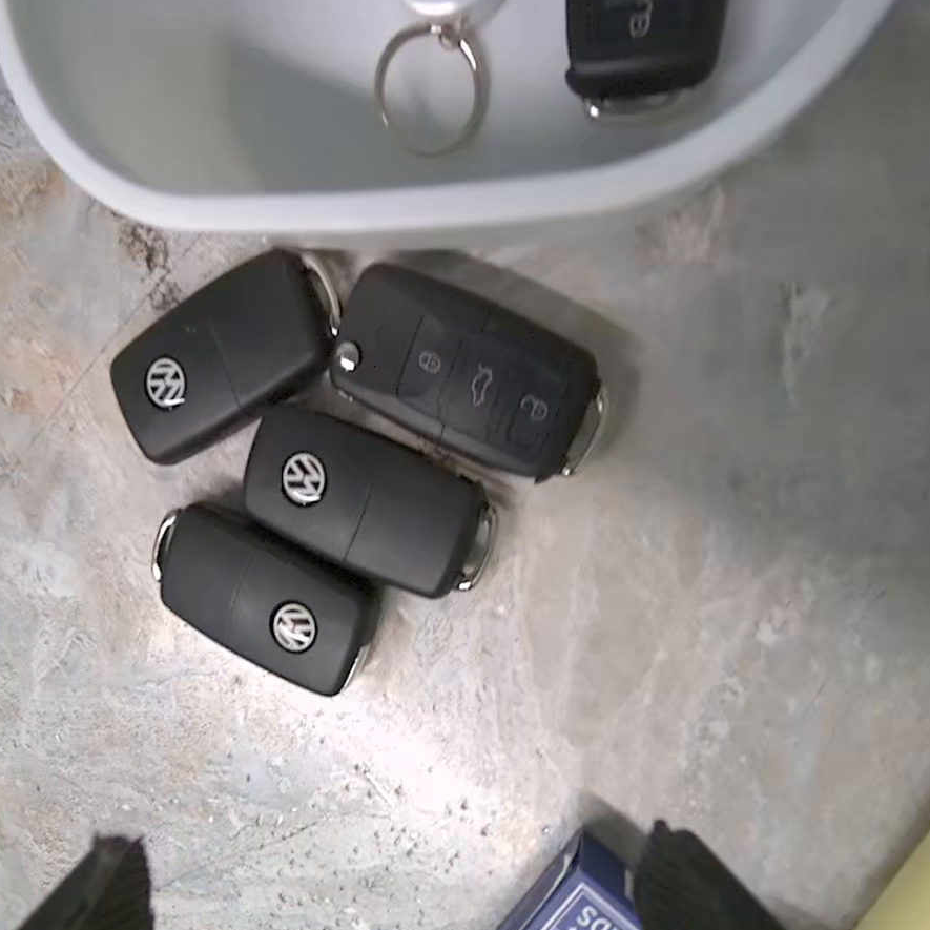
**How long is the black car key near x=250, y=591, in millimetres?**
66 millimetres

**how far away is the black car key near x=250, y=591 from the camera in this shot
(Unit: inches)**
7.6 inches

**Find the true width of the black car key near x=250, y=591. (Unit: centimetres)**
3.2 centimetres

